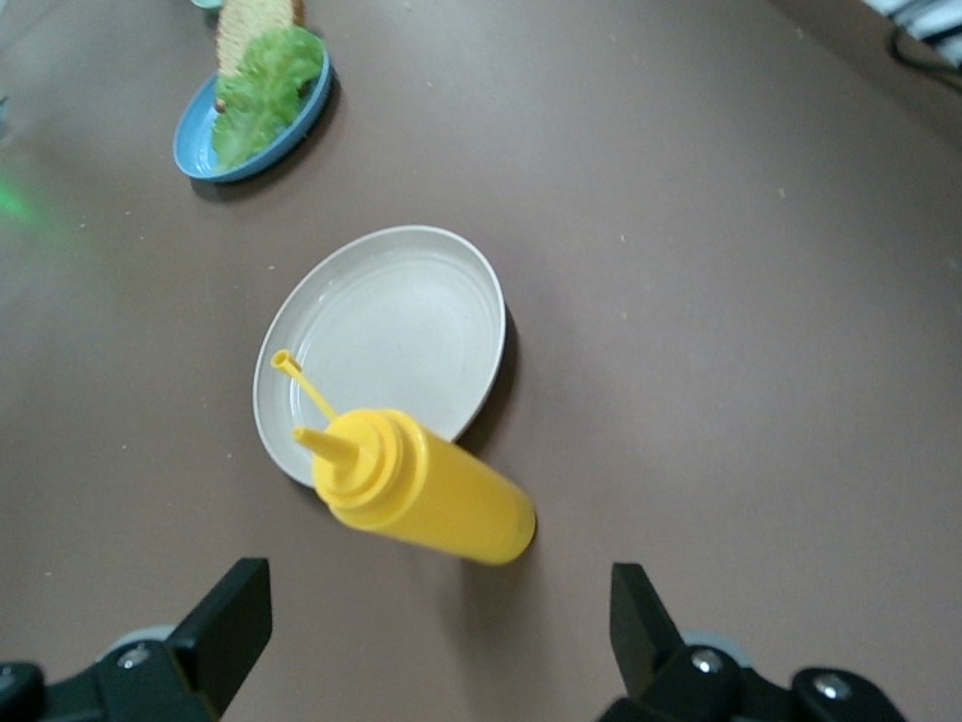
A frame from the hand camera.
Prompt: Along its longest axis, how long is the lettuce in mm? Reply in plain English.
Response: Based on the photo, the length of the lettuce is estimated at 151 mm.

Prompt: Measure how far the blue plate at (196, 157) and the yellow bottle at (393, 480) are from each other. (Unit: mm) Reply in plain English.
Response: The vector from the blue plate at (196, 157) to the yellow bottle at (393, 480) has a length of 558 mm.

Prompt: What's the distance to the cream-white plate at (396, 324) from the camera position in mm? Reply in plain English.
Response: From the lens, the cream-white plate at (396, 324) is about 423 mm away.

